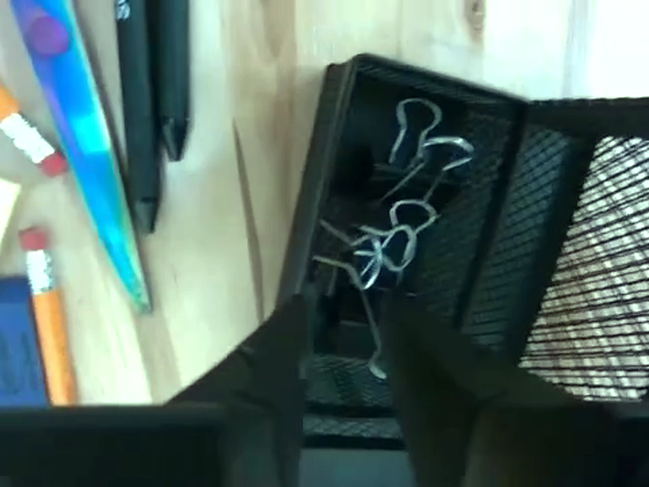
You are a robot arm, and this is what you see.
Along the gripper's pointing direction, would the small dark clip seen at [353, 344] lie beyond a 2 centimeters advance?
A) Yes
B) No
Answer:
A
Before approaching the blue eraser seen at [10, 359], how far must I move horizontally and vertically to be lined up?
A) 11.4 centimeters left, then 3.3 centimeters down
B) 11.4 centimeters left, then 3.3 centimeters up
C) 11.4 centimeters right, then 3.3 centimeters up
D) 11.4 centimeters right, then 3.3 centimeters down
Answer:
A
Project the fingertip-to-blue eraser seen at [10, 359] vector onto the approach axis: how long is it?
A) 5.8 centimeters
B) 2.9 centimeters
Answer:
B
